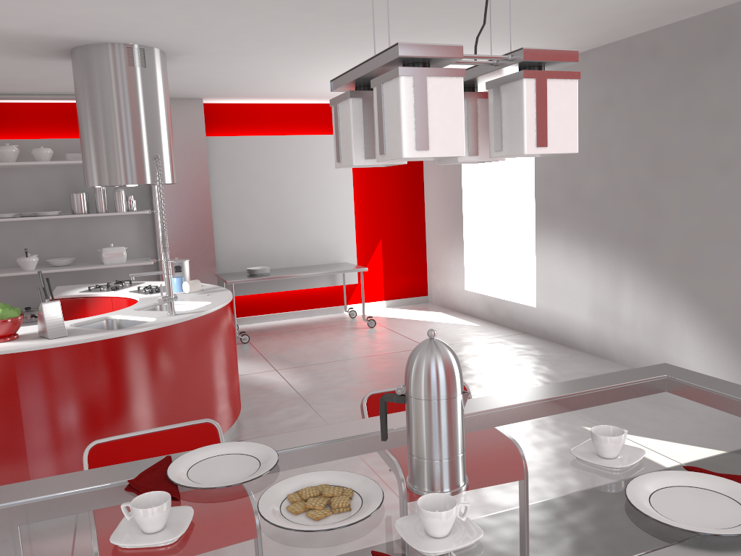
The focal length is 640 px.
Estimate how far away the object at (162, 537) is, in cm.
104.4
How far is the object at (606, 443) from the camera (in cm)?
123.3
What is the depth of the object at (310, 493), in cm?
113.0
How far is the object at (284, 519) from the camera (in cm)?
110.3
